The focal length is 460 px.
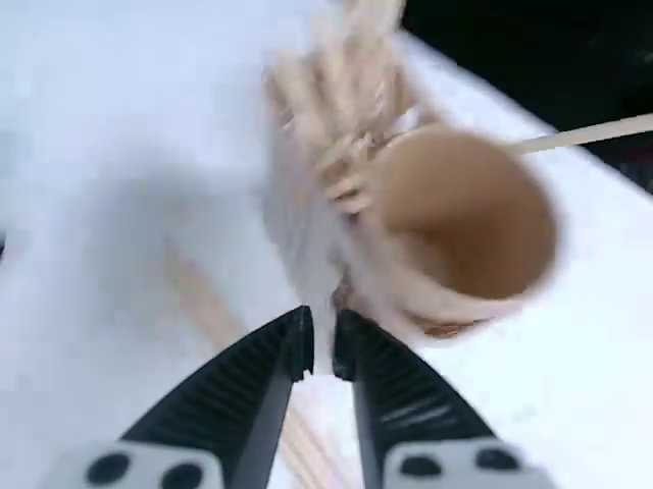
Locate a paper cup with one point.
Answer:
(464,209)

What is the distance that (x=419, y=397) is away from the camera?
0.095m

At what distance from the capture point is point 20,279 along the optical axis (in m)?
0.297

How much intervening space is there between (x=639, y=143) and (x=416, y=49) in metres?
0.435

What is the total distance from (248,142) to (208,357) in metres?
0.169

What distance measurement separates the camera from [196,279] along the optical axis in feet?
1.037

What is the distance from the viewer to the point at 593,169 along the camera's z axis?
1.357 feet

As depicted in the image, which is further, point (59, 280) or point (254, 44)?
point (254, 44)

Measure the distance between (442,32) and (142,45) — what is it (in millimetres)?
491

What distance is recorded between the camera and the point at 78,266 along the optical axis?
0.306 meters

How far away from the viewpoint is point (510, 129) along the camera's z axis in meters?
0.416

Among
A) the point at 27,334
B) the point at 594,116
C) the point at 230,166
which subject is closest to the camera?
the point at 27,334

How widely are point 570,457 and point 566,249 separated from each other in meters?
0.158

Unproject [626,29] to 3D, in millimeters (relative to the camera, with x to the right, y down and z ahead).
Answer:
(349, -260, 551)

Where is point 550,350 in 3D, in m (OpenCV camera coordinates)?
(0.159, 0.079, 0.343)

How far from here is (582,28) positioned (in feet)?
1.919

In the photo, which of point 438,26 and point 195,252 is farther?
point 438,26

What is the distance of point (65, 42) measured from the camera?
1.232 feet
